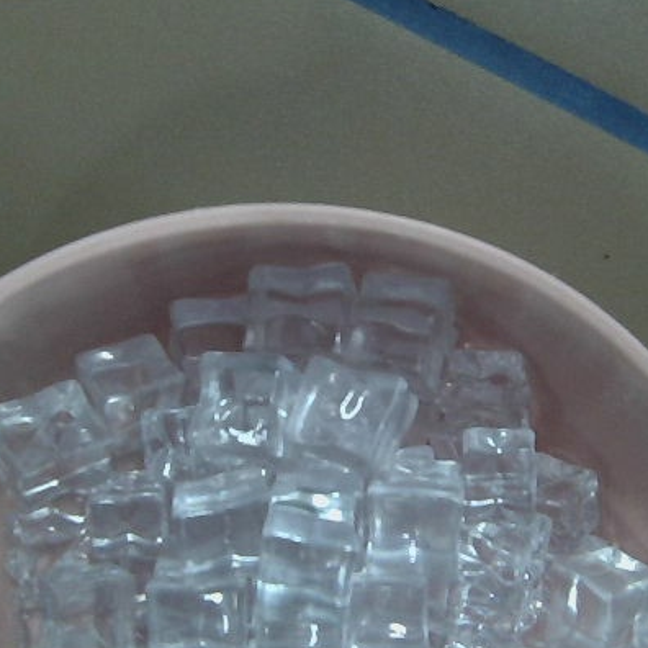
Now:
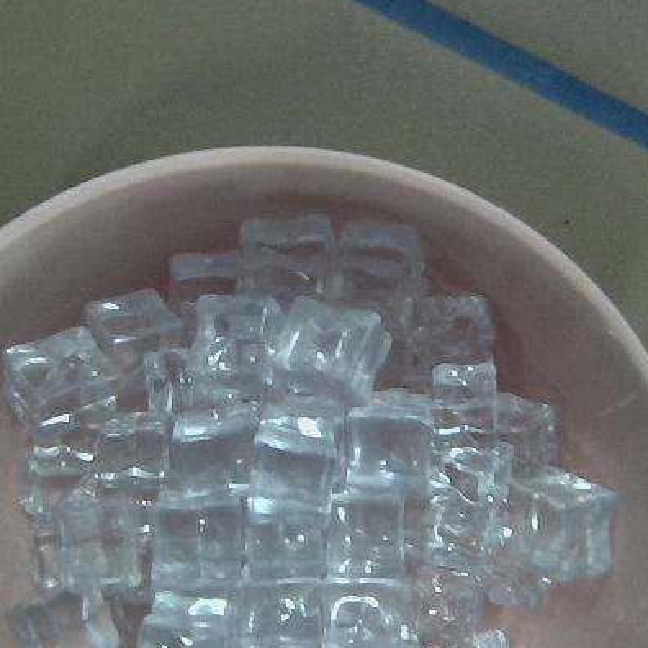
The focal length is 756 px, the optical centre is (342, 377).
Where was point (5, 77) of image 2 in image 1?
out of view
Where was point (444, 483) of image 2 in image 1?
[473, 557]
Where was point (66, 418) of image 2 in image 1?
[54, 483]
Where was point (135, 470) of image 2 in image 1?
[130, 536]
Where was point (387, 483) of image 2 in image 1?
[410, 559]
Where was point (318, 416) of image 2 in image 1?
[334, 491]
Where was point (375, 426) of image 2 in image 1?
[398, 502]
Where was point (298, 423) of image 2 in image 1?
[312, 500]
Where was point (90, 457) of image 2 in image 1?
[81, 519]
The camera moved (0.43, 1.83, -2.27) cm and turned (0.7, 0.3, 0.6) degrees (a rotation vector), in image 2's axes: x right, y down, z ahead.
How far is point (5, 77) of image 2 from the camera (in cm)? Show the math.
Same point in image 1: out of view, so can't triangulate
Depth by eye ≈ 25.3 cm
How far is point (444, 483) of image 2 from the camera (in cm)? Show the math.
Same point in image 1: (473, 557)
Lens distortion: small
With the camera's turn undone = (473, 557) rotated by (-0.7, -0.3, -0.6) degrees = (471, 565)
Disparity in y = 565 - 483 = 82 px
Pixels from centre = 565 - 377 = 188 px
Depth = (focal length * move down - pixels from centre * move ahead) / disparity = (756 * 1.83 - 188 * (-2.27)) / 82 = (1383.48 - (-426.76)) / 82 = 1810.24 / 82 = 22.1 cm
